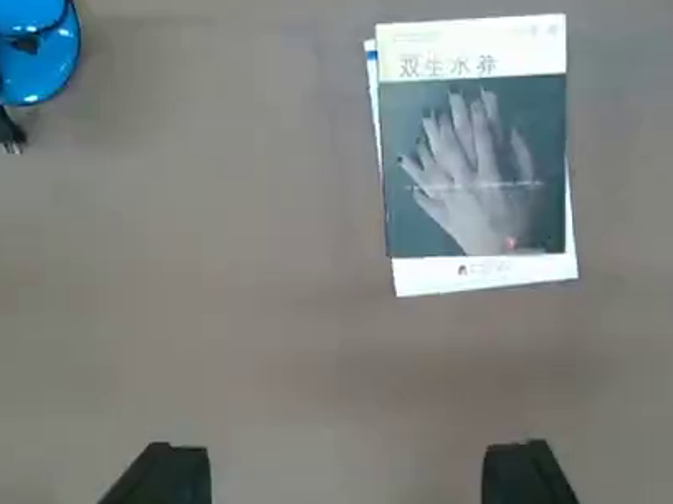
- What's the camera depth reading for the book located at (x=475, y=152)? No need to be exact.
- 57 cm
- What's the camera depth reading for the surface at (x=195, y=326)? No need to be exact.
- 69 cm
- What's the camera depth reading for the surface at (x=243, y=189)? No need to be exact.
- 66 cm
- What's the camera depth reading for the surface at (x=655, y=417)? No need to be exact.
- 64 cm
